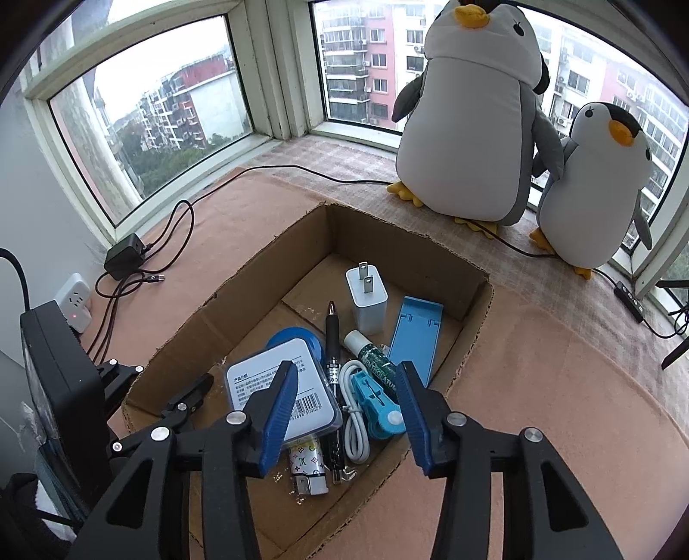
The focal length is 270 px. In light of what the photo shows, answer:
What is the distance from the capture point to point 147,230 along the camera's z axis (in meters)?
0.359

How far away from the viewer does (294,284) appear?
0.855 ft

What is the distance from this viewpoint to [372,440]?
0.577 feet

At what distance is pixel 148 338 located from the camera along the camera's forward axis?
0.802ft

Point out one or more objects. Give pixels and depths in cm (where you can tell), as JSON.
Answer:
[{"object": "white cable", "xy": [353, 426]}, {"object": "patterned lighter", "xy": [305, 465], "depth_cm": 15.5}, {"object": "cardboard box", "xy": [267, 275], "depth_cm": 22.5}, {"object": "clear-lidded case", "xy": [261, 372]}, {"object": "white plug adapter", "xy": [366, 301], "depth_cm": 18.6}, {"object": "black pen", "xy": [332, 344], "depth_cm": 20.9}]

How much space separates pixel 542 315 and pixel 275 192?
386 mm

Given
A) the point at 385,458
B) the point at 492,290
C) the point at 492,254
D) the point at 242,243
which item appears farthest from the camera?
the point at 242,243

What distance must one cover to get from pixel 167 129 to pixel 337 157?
335 mm

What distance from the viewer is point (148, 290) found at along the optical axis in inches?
11.23

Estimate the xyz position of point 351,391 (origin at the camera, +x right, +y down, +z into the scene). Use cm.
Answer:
(0.4, 6.7, 18.5)

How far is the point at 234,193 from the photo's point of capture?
386 millimetres

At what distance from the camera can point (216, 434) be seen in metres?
0.066

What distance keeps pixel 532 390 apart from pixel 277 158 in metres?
0.525

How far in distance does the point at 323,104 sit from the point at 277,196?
10.97 inches

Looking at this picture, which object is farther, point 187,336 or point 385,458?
point 187,336

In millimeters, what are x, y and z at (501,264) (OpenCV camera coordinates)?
(177, -40, 266)

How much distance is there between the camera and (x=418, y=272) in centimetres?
22.2

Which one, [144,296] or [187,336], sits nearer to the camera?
[187,336]
